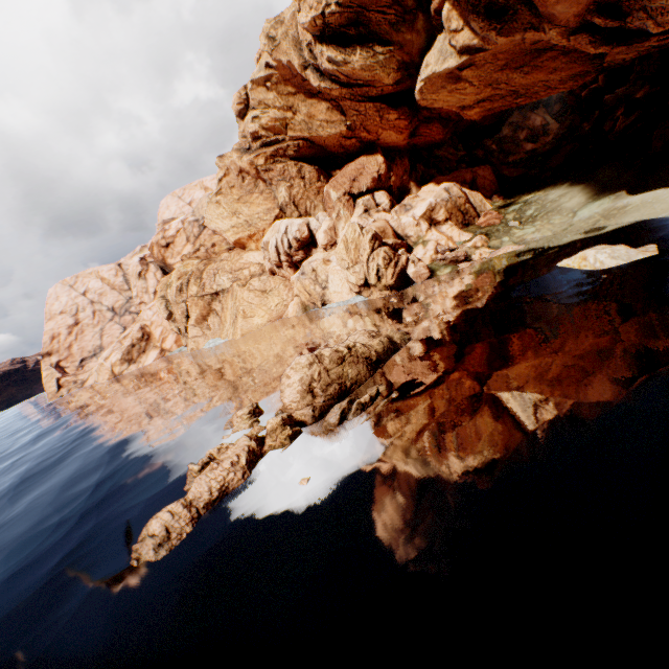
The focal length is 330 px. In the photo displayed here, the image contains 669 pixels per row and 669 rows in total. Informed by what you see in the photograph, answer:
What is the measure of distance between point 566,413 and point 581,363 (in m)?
2.94

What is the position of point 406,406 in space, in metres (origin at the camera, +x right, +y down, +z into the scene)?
(2.98, 2.98, 13.91)

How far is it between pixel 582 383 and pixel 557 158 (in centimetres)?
4482

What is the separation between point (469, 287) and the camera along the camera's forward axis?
26031 millimetres

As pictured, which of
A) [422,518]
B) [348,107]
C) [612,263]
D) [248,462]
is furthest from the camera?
[348,107]

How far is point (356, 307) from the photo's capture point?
3634 cm

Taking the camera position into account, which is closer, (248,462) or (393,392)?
(248,462)

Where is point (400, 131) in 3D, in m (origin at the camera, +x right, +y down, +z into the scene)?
(8.22, -25.19, 41.44)

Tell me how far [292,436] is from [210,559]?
5.54 meters

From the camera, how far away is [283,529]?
10.2 metres

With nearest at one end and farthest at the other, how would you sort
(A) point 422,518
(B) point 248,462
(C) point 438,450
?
1. (A) point 422,518
2. (C) point 438,450
3. (B) point 248,462

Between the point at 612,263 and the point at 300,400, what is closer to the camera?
the point at 300,400

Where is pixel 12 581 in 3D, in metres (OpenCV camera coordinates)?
(-13.05, 10.01, 13.54)

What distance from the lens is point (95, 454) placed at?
25.2m

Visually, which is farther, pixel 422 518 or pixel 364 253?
pixel 364 253

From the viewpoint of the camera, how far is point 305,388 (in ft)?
53.7

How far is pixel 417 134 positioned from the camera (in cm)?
4403

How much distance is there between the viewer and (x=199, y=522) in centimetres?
1227

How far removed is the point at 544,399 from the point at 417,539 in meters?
6.23

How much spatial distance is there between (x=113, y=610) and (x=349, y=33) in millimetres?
41529

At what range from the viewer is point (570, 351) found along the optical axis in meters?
12.7

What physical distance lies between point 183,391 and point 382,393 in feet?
79.5

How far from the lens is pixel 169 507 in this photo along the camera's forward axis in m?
12.8
